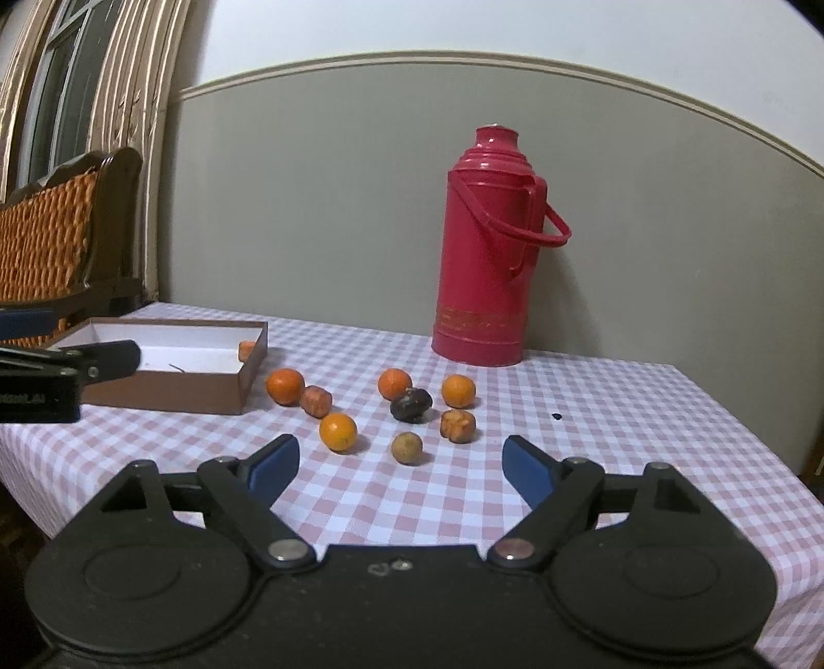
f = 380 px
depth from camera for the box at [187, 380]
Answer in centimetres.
Roughly 34 centimetres from the viewpoint.
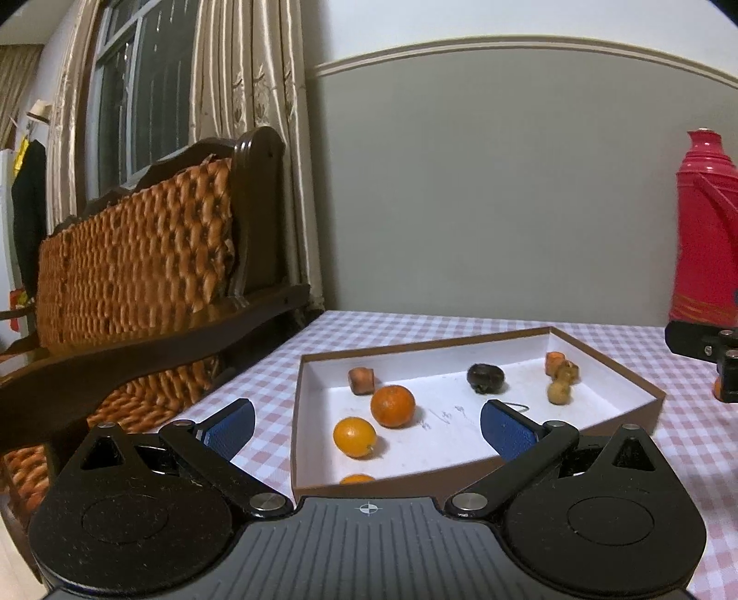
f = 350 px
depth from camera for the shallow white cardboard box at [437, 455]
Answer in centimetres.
Roughly 27 centimetres from the viewpoint.
